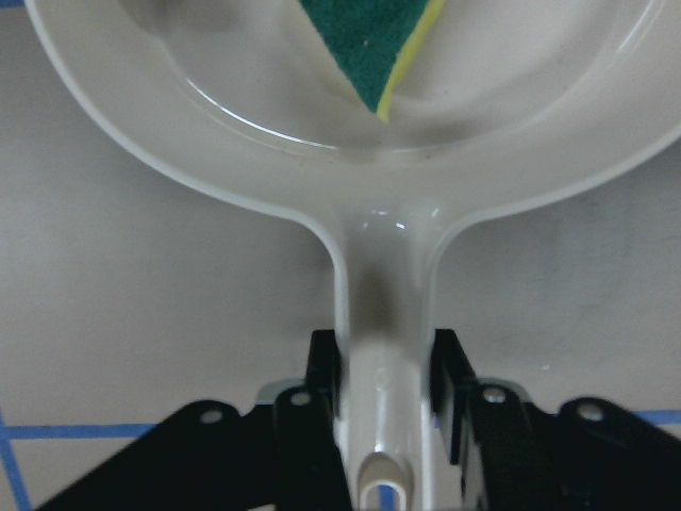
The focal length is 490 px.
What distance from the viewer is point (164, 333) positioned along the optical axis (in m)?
0.269

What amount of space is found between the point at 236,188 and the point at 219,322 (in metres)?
0.135

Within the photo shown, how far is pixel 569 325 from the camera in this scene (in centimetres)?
25.9

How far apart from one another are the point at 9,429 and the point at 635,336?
35.3 cm

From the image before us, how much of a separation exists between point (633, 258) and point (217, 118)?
0.213 metres

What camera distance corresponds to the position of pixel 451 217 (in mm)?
149

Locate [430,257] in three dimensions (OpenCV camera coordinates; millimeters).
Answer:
(26, 1, 148)

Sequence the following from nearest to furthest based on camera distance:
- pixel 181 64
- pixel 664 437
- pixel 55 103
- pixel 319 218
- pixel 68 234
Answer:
pixel 664 437
pixel 319 218
pixel 181 64
pixel 55 103
pixel 68 234

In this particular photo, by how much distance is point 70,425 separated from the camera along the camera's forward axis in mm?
281

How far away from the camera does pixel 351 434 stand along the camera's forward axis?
0.146m

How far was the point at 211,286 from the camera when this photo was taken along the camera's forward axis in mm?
262

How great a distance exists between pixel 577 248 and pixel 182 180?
7.83 inches

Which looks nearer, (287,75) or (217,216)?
(287,75)

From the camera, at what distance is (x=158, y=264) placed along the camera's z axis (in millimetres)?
261

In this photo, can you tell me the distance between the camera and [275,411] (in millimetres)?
104

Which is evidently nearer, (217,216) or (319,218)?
(319,218)

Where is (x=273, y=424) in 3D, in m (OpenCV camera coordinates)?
(-0.015, 0.036, 0.103)

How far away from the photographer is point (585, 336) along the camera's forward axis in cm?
26.1

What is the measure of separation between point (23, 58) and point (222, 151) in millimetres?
142

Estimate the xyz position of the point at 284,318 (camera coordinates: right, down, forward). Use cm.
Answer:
(-3.2, 3.4, 26.4)

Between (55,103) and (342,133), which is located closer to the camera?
(342,133)

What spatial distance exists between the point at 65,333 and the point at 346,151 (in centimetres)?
19.6

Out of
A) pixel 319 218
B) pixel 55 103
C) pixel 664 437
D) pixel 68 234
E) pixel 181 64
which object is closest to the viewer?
pixel 664 437
